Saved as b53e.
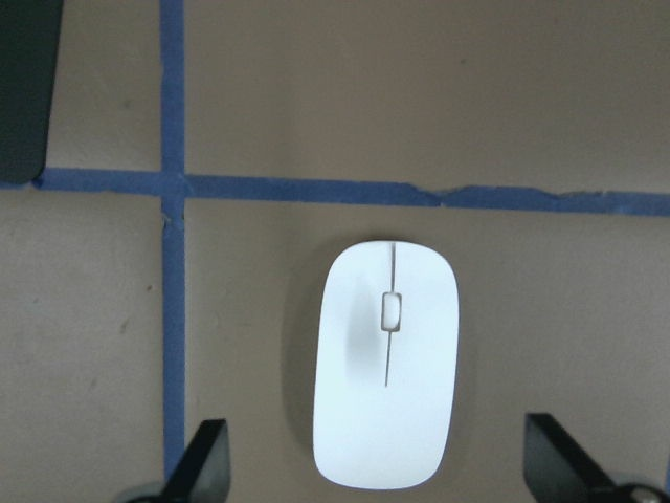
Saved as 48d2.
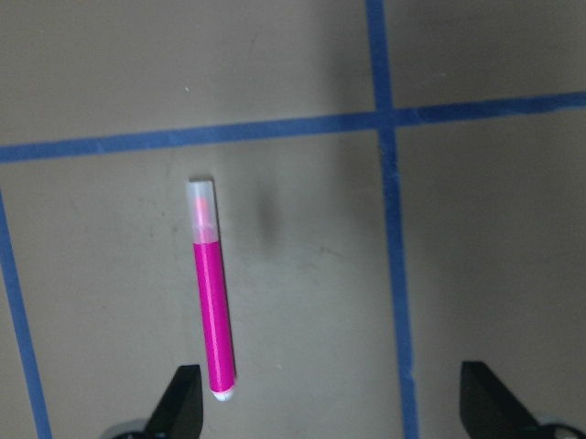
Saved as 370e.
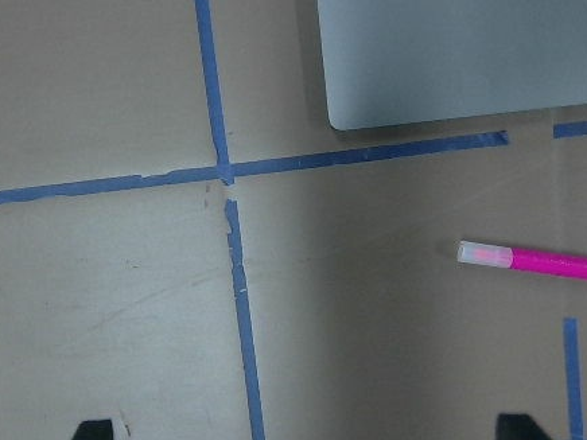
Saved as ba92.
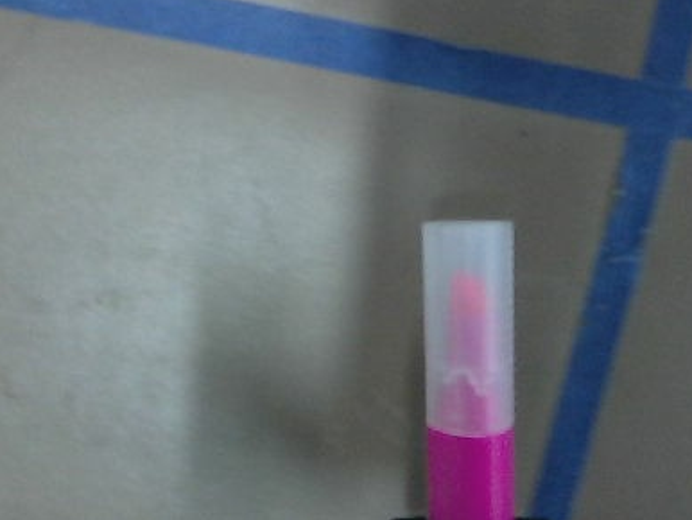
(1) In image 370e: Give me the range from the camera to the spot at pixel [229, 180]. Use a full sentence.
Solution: Looking through the camera, the spot at pixel [229, 180] is about 46.3 cm away.
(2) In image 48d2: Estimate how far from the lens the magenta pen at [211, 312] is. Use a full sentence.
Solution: Judging by eye, the magenta pen at [211, 312] is 25.1 cm from the camera.
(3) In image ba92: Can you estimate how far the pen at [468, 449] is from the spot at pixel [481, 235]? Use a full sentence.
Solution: The direct distance between the spot at pixel [481, 235] and the pen at [468, 449] works out to 3.7 cm.
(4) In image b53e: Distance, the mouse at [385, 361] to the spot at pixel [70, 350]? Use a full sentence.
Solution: Going straight from the mouse at [385, 361] to the spot at pixel [70, 350] covers 14.2 cm.
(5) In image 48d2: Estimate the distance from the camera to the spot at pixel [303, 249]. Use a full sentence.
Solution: The distance from the camera to the spot at pixel [303, 249] is 23.9 cm.
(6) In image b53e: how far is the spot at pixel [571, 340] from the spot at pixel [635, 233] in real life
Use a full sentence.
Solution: The Euclidean distance from the spot at pixel [635, 233] to the spot at pixel [571, 340] measures 5.5 cm.
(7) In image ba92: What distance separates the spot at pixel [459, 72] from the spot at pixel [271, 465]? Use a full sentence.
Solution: The real-world distance between the spot at pixel [459, 72] and the spot at pixel [271, 465] is approximately 9.9 cm.
